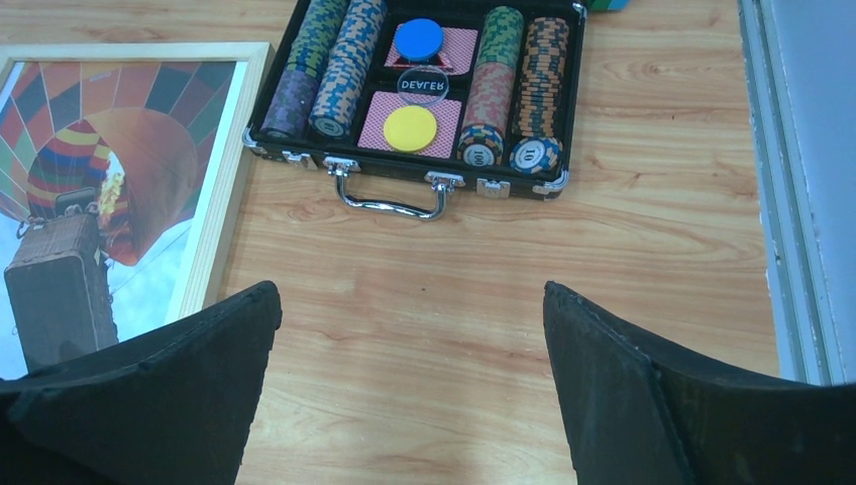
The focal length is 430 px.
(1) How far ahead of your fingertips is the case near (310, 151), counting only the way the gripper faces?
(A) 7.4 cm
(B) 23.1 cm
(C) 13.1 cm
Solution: B
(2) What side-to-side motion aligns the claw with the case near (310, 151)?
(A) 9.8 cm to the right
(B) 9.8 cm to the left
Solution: B
